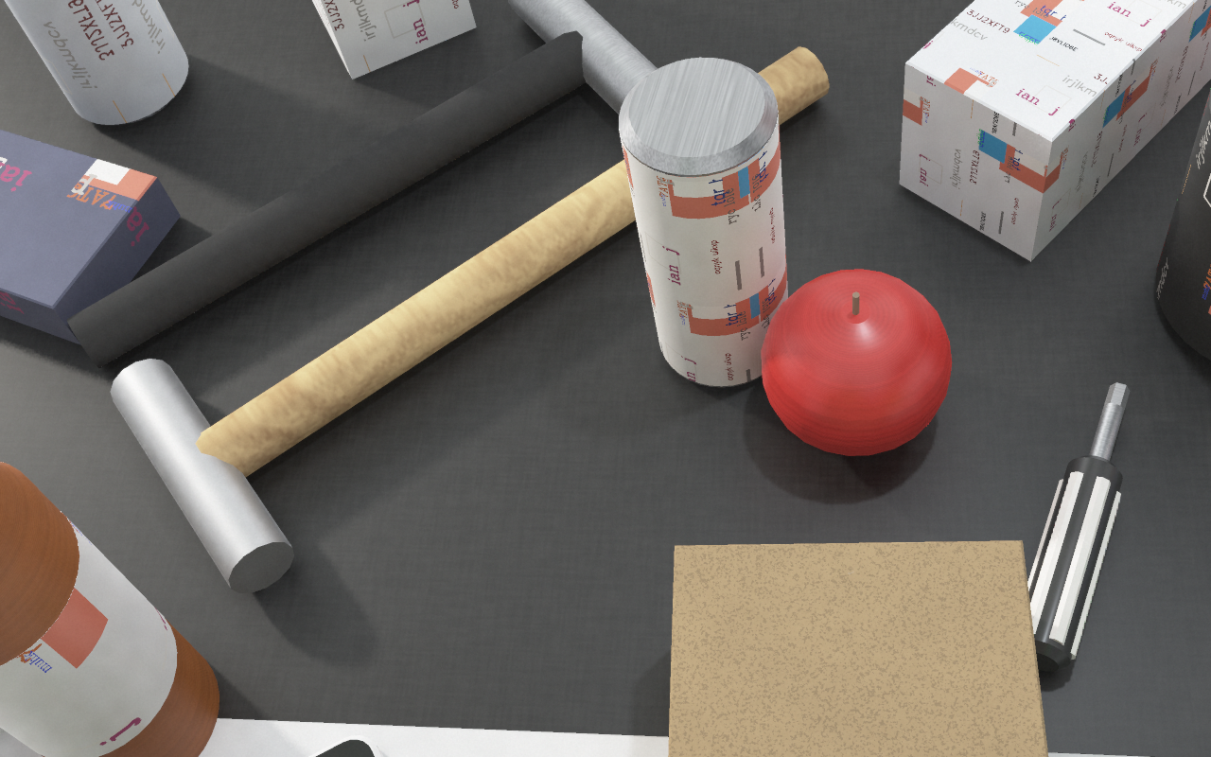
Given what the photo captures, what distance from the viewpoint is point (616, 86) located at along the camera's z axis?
0.630 metres

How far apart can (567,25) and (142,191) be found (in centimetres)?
20.7

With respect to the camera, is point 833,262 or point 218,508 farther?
point 833,262

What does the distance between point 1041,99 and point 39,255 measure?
42.3cm

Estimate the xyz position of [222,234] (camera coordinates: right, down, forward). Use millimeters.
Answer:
(-166, -63, 610)

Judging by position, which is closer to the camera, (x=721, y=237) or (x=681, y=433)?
(x=721, y=237)

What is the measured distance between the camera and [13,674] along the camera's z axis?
41.2 cm

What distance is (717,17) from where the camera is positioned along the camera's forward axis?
2.223 feet

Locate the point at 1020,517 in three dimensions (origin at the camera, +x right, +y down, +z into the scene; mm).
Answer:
(151, 51, 512)

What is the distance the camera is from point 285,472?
56.8 centimetres

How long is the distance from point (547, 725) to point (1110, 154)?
1.047 feet

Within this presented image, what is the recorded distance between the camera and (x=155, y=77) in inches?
26.64

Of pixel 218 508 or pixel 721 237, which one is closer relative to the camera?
pixel 721 237

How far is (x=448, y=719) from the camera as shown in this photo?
500mm

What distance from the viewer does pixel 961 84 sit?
1.753 feet

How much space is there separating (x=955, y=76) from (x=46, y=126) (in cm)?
44.5

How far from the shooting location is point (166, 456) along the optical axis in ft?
1.805
